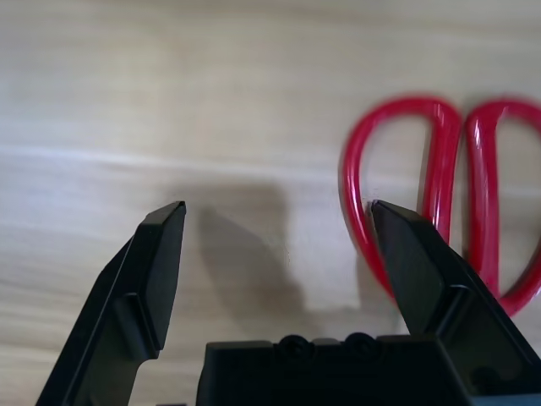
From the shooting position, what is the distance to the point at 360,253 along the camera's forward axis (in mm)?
148

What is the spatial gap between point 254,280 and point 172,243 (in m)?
0.051

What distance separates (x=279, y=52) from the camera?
0.486ft

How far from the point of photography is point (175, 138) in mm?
150

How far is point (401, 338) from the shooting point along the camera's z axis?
64mm

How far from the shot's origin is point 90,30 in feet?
0.510

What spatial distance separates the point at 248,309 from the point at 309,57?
0.116 meters

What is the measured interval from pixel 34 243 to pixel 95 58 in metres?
0.092

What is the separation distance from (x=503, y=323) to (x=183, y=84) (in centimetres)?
14.3

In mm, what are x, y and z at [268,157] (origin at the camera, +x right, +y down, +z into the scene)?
(-1, -21, 150)

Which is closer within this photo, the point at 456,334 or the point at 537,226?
the point at 456,334

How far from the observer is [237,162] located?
15.1 cm

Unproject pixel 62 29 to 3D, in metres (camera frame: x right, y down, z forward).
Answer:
(-0.098, -0.083, 0.156)

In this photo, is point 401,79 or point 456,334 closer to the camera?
point 456,334

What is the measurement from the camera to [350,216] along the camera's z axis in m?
0.146

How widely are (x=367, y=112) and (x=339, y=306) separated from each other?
8.7 centimetres

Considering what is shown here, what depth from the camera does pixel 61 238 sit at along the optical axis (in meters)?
0.156

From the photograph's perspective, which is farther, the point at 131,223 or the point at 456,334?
the point at 131,223

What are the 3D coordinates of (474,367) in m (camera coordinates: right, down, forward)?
(0.047, 0.037, 0.076)

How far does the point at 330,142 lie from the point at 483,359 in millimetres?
99

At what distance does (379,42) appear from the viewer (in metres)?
0.146
